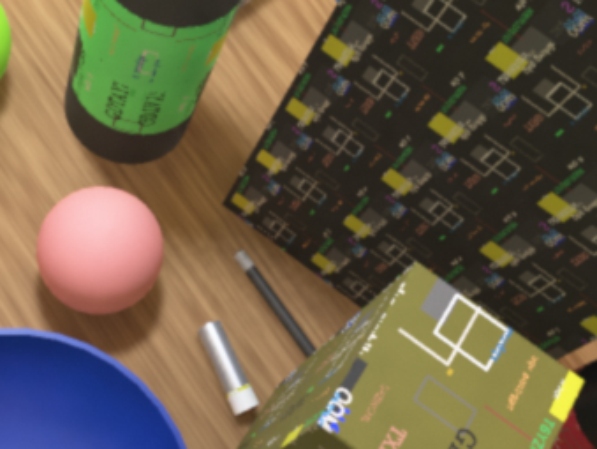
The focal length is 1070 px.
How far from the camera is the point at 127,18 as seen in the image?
48.6cm

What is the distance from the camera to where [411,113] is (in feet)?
1.53

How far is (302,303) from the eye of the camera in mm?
617

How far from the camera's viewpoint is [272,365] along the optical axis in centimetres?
59.8

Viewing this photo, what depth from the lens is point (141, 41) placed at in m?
0.50

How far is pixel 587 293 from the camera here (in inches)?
19.51

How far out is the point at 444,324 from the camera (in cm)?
41.1

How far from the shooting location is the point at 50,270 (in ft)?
1.75
